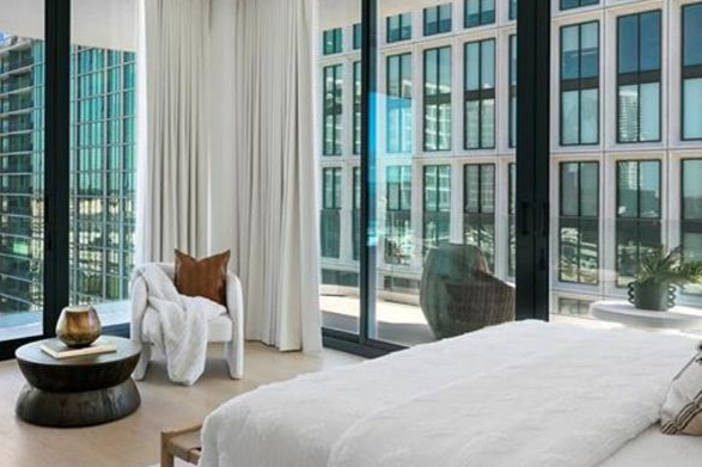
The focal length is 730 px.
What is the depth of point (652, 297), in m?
3.615
